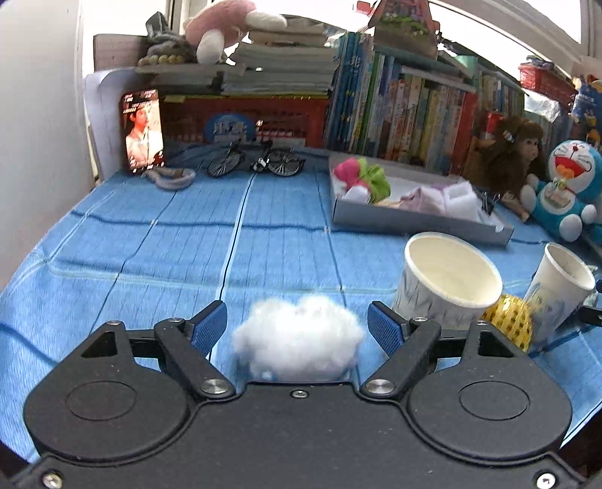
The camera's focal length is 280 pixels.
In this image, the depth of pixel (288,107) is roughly 507 millimeters.
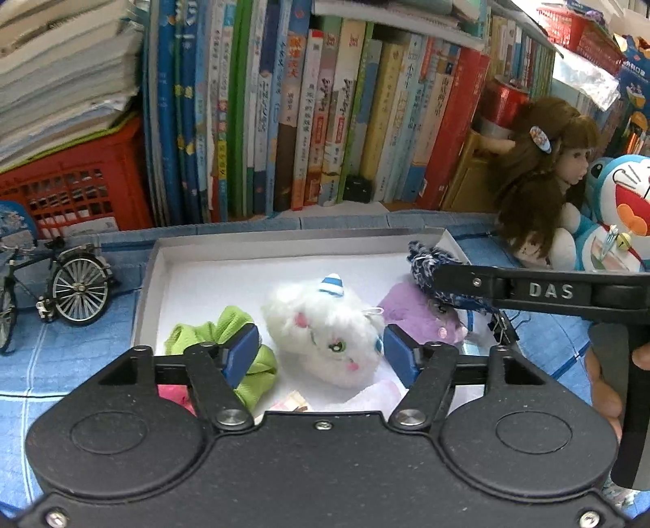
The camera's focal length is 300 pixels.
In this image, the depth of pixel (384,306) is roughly 248 millimeters.
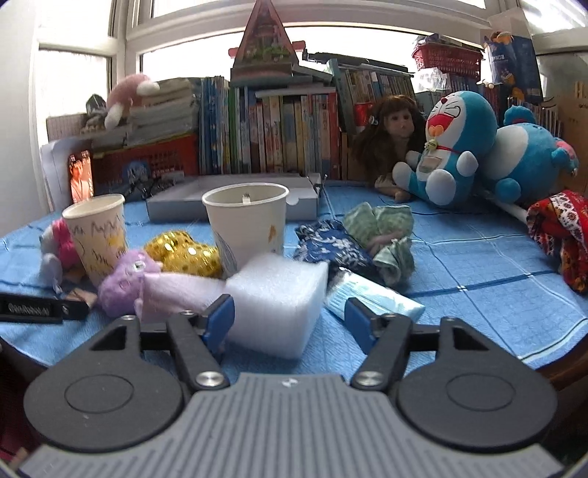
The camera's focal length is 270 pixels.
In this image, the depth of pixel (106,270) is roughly 244 millimeters.
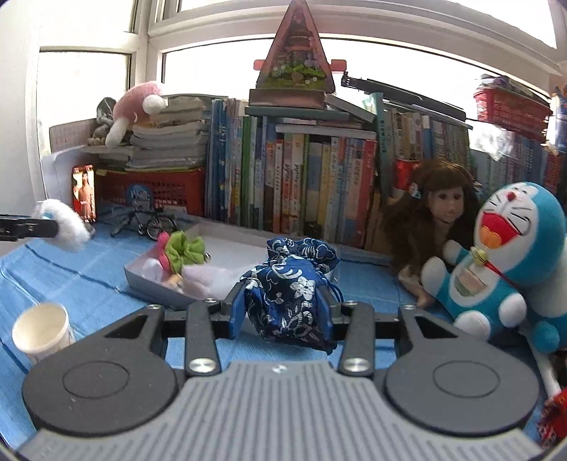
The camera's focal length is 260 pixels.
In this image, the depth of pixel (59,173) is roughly 514 millimeters.
